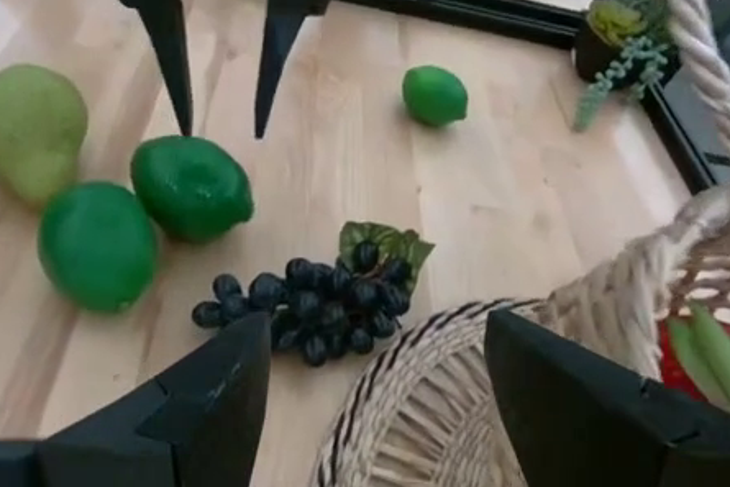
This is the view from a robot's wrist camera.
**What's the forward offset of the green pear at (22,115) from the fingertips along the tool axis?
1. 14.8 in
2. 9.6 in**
2

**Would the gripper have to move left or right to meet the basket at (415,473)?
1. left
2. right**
2

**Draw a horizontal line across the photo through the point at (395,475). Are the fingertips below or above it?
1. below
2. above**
2

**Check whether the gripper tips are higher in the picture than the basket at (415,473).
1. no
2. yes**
2

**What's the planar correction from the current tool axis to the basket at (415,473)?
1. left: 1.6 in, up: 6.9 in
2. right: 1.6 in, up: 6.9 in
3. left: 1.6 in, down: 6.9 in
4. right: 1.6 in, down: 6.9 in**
4

